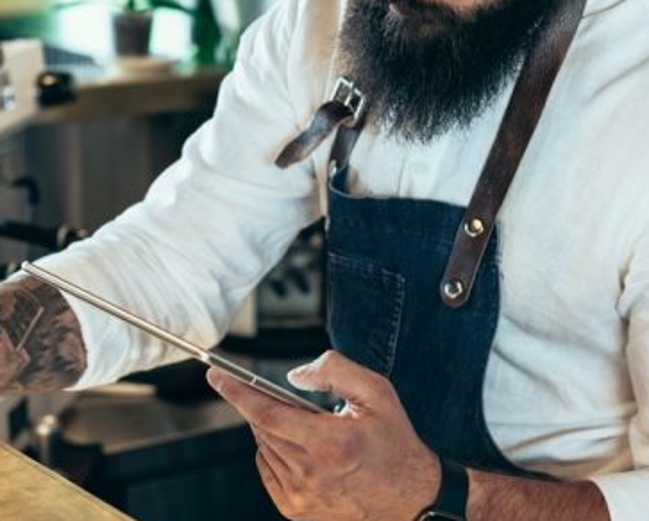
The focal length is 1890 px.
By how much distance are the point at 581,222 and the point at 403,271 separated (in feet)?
0.67

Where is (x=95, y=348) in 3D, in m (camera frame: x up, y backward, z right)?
(-0.09, -1.84, -0.22)

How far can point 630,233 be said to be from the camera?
1.65m

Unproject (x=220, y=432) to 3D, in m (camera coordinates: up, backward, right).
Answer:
(-0.27, -2.98, -0.16)

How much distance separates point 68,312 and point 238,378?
49 centimetres

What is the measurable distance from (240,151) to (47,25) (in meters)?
3.06

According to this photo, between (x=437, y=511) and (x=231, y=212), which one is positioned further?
(x=231, y=212)

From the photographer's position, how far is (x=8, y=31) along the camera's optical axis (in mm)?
5092

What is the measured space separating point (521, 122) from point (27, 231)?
0.94m

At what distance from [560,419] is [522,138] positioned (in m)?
0.26

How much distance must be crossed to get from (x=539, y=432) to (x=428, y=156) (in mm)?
281

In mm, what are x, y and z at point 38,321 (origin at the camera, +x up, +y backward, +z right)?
(-59, -1813, -275)

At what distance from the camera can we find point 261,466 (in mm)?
1512

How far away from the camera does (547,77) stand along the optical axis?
68.2 inches

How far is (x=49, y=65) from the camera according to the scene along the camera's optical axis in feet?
14.5

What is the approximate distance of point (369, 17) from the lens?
1771 millimetres

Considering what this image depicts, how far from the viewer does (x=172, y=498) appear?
2.98m

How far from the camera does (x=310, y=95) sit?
1.92 metres

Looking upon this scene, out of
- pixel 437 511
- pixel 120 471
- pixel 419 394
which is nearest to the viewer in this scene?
pixel 437 511

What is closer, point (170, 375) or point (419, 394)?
point (419, 394)

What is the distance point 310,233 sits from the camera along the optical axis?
3170mm

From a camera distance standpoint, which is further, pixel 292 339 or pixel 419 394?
pixel 292 339

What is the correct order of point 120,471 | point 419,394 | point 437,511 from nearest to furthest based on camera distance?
1. point 437,511
2. point 419,394
3. point 120,471
